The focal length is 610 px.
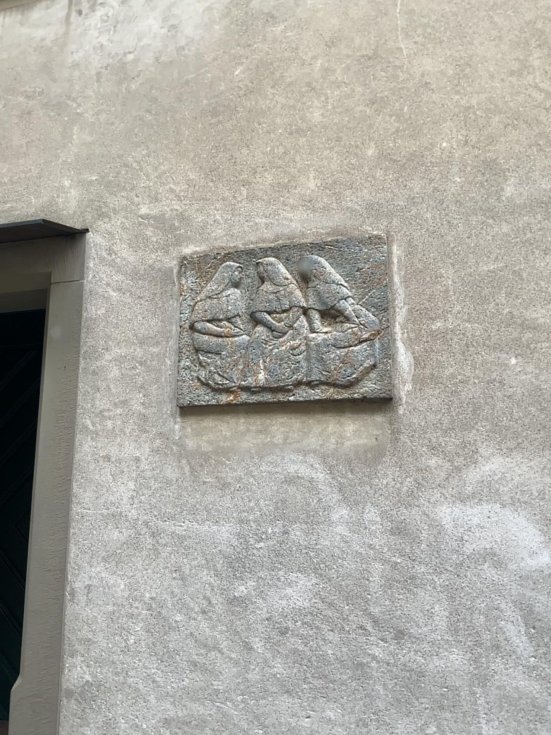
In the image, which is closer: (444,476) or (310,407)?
(444,476)

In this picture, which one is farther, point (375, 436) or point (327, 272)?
point (327, 272)

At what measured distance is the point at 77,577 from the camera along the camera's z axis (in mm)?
2195

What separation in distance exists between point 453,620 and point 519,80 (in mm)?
1827

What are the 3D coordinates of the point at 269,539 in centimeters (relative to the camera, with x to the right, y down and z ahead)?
(-2, 61, 206)

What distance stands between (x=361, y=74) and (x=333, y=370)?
3.78 feet

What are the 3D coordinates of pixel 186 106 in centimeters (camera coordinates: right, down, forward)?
(-36, -104, 250)

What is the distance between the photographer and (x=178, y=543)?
213 centimetres

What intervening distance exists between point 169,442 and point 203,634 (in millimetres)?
659

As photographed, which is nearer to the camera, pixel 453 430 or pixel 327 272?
pixel 453 430

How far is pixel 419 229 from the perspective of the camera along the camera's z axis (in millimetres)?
2143

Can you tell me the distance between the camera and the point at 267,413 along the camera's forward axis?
214 cm

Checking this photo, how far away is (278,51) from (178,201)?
0.72m

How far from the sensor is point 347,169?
2.26 metres

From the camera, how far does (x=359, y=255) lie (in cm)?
216

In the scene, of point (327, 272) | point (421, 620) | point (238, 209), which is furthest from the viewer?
point (238, 209)

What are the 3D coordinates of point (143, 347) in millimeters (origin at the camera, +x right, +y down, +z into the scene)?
(-496, -46, 2316)

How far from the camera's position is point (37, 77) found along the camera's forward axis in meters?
2.75

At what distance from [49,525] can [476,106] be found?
7.15 ft

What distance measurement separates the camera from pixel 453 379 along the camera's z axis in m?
2.01

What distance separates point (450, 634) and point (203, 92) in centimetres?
219

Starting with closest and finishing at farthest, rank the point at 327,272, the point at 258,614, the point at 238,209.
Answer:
the point at 258,614 < the point at 327,272 < the point at 238,209

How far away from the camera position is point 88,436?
2297 mm
